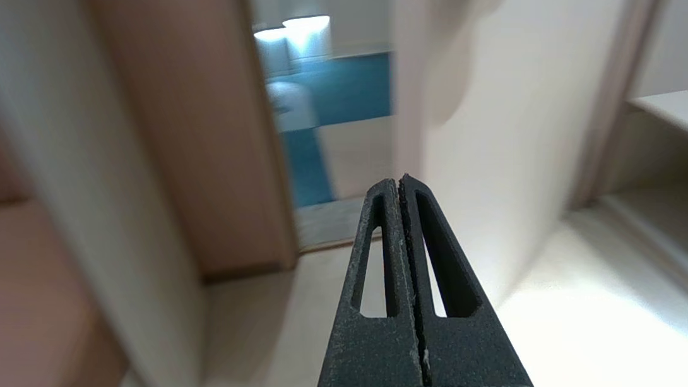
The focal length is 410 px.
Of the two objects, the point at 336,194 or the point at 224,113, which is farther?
the point at 336,194

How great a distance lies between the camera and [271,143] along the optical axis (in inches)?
42.90

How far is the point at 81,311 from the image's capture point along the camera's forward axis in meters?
0.664

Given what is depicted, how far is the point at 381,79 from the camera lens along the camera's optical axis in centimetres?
279.0

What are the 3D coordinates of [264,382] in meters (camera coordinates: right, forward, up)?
(-0.197, 0.999, -0.464)

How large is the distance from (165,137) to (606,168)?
1272mm

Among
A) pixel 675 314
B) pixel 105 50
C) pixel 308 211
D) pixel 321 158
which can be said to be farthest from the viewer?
pixel 321 158

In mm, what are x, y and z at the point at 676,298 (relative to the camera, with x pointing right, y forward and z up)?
(905, 1068, -284)

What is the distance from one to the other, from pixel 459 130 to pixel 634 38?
817mm

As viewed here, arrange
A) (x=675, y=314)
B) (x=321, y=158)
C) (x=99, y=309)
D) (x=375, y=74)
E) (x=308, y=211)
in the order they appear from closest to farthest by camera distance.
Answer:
(x=99, y=309) → (x=675, y=314) → (x=308, y=211) → (x=321, y=158) → (x=375, y=74)

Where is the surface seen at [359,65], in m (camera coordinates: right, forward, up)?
(0.111, 3.084, 0.945)

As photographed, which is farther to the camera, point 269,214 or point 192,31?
point 269,214

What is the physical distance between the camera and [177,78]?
0.950 metres

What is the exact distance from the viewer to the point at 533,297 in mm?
1110

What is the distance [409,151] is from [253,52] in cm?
58.1

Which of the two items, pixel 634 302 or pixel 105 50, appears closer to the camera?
pixel 105 50

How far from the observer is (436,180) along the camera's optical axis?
1.790 feet

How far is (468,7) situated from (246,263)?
1040 millimetres

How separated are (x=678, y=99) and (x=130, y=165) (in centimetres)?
138.4

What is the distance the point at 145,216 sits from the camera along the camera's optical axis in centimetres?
90.2

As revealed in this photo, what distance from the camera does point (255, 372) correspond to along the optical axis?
102.6 centimetres

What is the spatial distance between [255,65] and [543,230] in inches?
36.51

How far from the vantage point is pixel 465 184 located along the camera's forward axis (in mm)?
627
